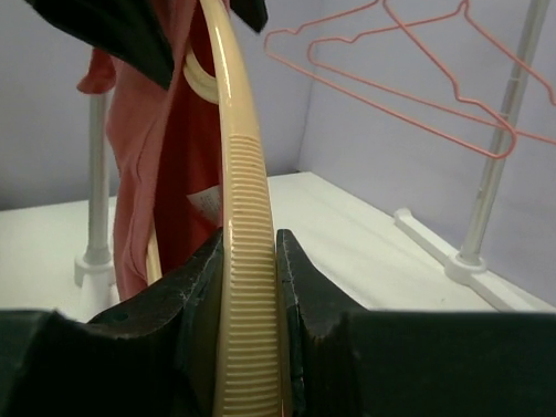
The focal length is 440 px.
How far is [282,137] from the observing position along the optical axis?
1.038 metres

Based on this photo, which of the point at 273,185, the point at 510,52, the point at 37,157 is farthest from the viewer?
the point at 273,185

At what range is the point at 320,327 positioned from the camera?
0.220 feet

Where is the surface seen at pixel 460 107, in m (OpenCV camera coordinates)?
(0.301, -0.166, 0.710)

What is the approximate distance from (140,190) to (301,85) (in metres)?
0.852

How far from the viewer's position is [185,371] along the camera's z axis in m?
0.080

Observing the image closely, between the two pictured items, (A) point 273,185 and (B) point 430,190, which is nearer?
(B) point 430,190

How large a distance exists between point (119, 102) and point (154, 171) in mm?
58

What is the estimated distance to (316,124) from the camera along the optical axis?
101.8 cm

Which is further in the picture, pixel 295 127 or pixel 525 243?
pixel 295 127

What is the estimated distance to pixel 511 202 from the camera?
672 millimetres

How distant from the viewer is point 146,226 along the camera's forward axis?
0.666 ft

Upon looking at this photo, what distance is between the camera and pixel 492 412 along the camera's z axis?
3.0 centimetres

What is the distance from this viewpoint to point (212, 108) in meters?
0.194

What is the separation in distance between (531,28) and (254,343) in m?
0.581

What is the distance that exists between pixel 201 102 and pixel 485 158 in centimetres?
61.6

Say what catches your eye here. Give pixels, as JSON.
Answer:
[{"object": "hanger", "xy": [237, 121]}]

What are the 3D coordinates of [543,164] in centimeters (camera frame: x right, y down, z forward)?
(38.2, -6.4, 62.4)
